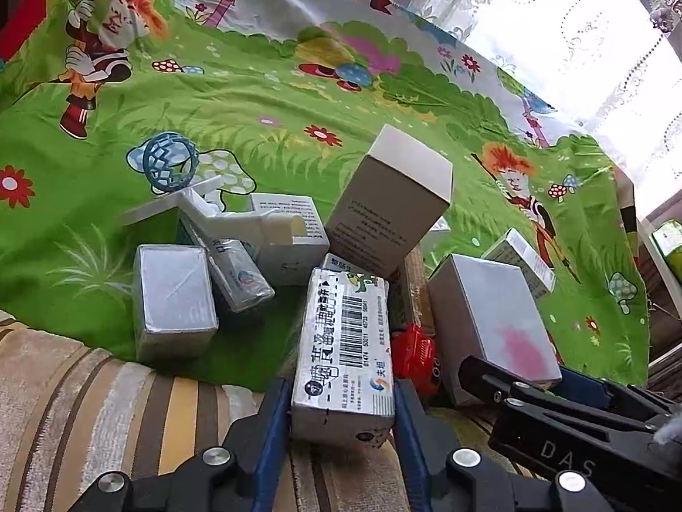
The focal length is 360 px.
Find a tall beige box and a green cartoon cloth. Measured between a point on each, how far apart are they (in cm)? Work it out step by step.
Tall beige box: at (398, 193), depth: about 17.8 cm
Green cartoon cloth: at (278, 66), depth: about 40.5 cm
Gap across the image: about 27.1 cm
Depth gap = 40.5 - 17.8 = 22.7 cm
Distance = sqrt(gap across the image^2 + depth gap^2) = sqrt(27.1^2 + 22.7^2) = 35.4 cm
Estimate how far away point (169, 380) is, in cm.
12.8
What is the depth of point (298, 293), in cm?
22.4
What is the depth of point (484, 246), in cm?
35.5
